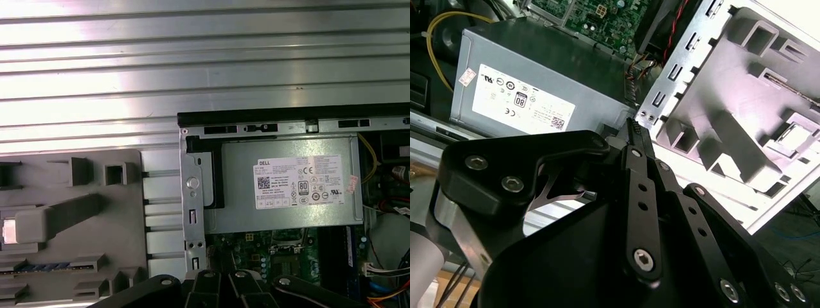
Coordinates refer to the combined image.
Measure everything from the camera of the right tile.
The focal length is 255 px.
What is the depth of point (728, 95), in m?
0.353
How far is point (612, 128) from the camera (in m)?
0.213
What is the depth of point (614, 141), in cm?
13.9
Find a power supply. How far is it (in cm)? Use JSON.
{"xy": [531, 89], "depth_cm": 20.0}
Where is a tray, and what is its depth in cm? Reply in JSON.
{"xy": [711, 76], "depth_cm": 34.1}
